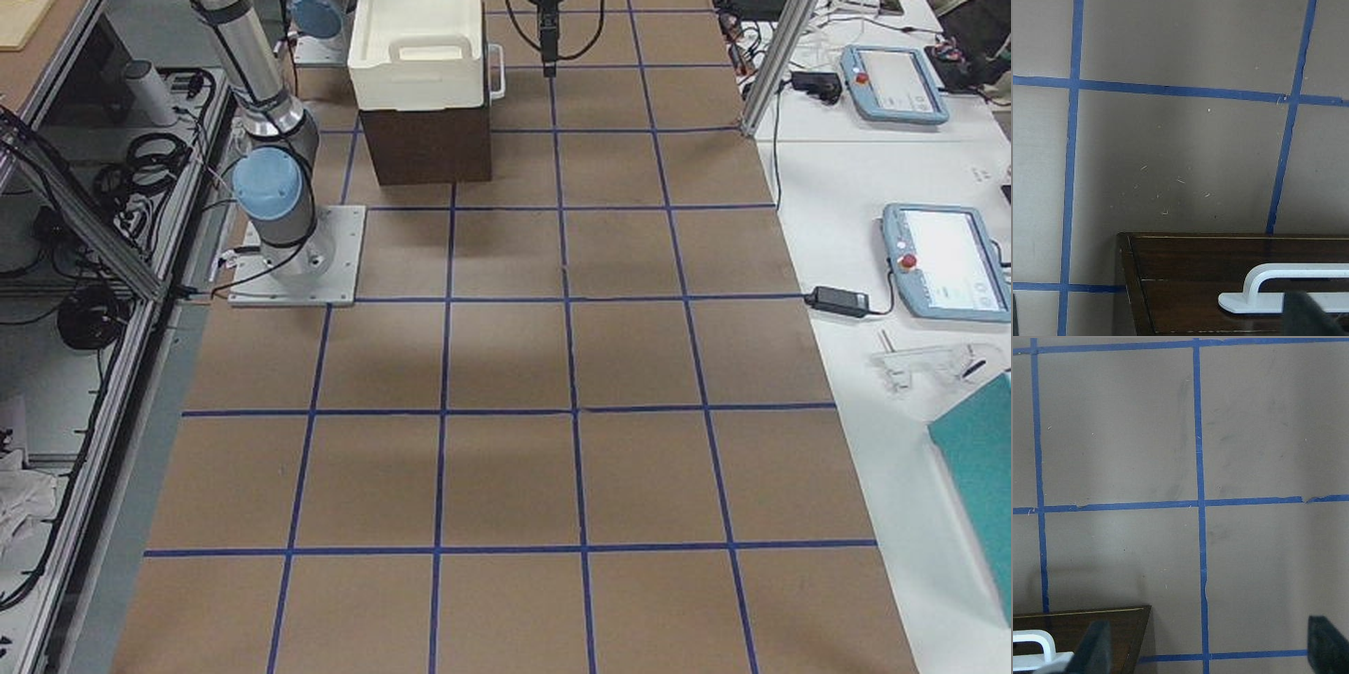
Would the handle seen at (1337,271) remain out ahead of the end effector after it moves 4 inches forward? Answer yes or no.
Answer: Yes
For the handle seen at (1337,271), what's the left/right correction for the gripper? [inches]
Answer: Right: 6.6 inches
